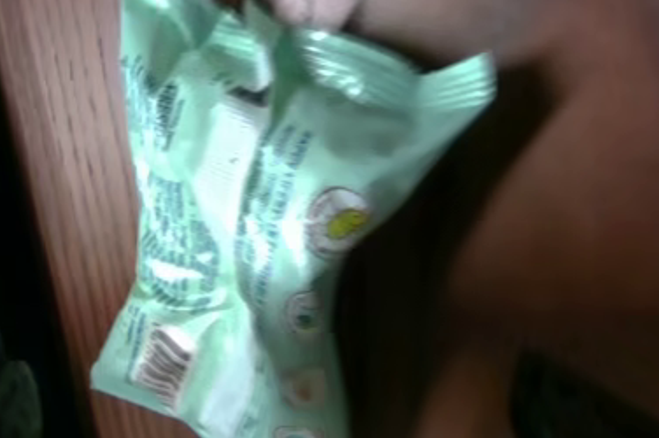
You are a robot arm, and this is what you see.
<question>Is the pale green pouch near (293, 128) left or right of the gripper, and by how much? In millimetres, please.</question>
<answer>right by 5 mm</answer>
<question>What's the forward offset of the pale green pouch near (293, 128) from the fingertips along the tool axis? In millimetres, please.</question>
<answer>24 mm</answer>
